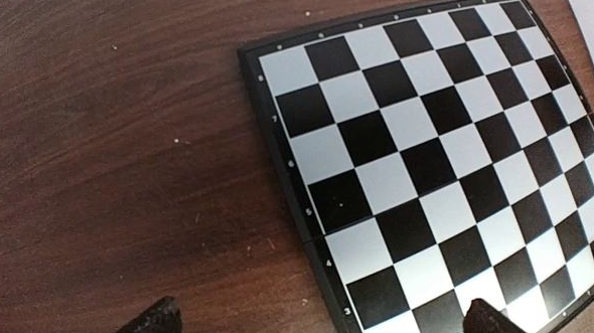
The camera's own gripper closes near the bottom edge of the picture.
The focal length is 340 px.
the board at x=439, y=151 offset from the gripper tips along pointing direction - 135 mm
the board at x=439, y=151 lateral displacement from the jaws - right 77 mm
